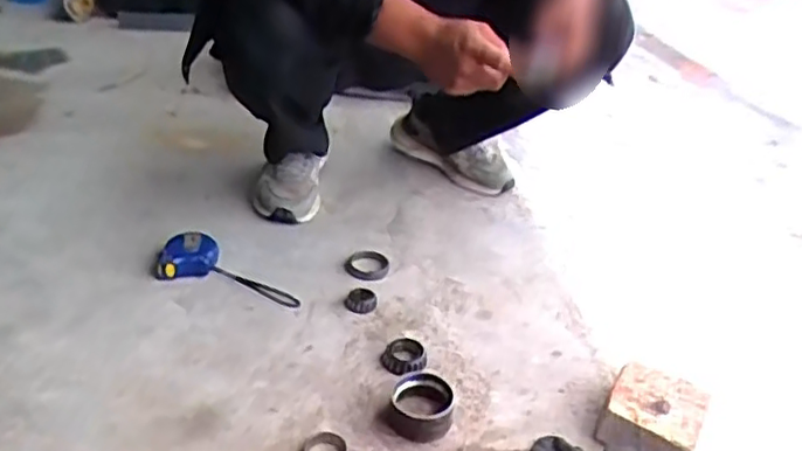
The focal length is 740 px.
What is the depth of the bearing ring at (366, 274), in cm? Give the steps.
Edges: (343, 265), (390, 265)
True span ~ 7.2 cm
Span in pixels = 390 - 343 = 47 px
Distance from the camera = focal length * true span / span in pixels = 740 * 7.2 / 47 = 113.4 cm
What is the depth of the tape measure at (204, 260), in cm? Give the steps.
Edges: (153, 268), (299, 300)
True span ~ 21.5 cm
Span in pixels = sqrt((299 - 153)**2 + (300 - 268)**2) = 149 px
Distance from the camera = focal length * true span / span in pixels = 740 * 21.5 / 149 = 106.8 cm
